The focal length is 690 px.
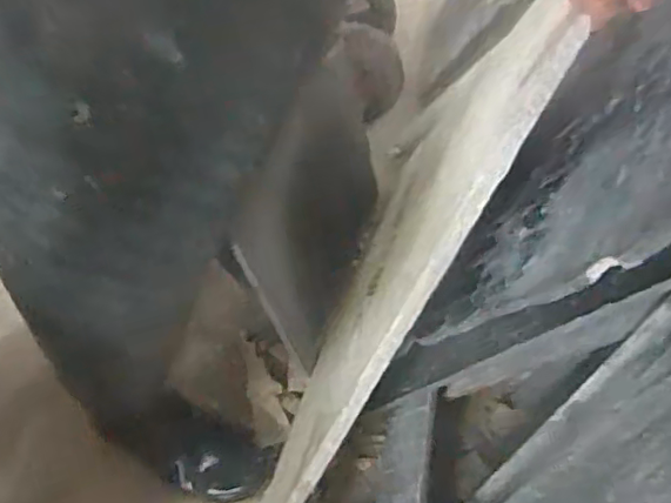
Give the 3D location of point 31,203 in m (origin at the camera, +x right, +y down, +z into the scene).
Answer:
(-0.220, -0.034, 0.499)

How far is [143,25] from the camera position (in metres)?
0.47

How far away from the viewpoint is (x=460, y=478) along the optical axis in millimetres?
825

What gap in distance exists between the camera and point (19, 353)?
0.90 meters

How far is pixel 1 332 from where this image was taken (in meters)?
0.91

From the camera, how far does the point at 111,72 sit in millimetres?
471

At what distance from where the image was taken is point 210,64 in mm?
510

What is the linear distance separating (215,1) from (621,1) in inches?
11.09

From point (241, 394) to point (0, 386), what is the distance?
0.32m

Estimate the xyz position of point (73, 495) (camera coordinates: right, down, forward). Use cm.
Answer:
(-31.7, 29.4, 81.1)

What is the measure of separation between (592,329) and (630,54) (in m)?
0.23

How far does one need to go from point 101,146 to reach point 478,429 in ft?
1.85

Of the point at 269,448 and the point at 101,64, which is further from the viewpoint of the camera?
the point at 269,448

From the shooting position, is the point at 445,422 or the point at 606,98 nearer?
the point at 606,98

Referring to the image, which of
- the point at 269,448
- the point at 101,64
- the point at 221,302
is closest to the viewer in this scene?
the point at 101,64

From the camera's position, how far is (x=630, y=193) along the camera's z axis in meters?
0.49

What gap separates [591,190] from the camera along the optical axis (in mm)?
535

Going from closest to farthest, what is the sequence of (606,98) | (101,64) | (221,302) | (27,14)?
1. (27,14)
2. (101,64)
3. (606,98)
4. (221,302)

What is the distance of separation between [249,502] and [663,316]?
49.9 cm

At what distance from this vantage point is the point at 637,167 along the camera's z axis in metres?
0.50

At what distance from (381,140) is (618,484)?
0.70 meters

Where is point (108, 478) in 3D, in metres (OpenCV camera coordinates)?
(-0.277, 0.277, 0.822)
